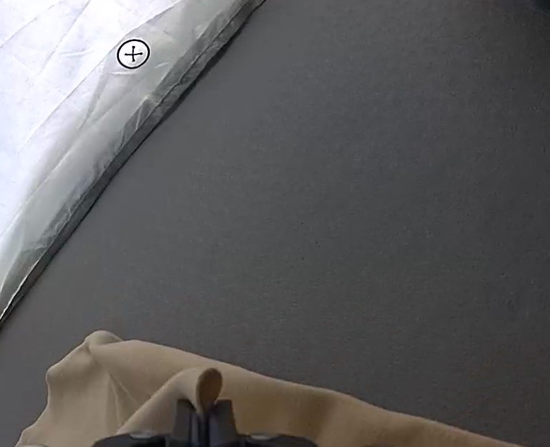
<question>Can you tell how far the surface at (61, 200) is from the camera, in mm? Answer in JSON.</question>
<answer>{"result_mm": 501}</answer>
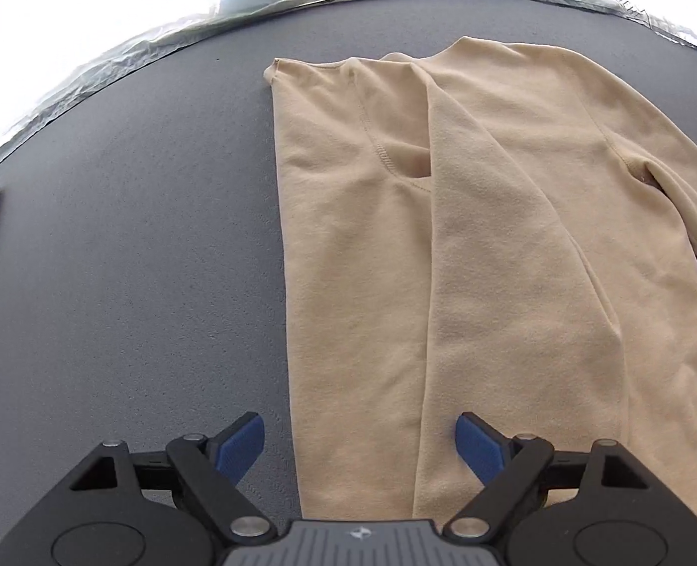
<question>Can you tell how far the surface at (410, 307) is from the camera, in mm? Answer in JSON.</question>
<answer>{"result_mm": 174}</answer>
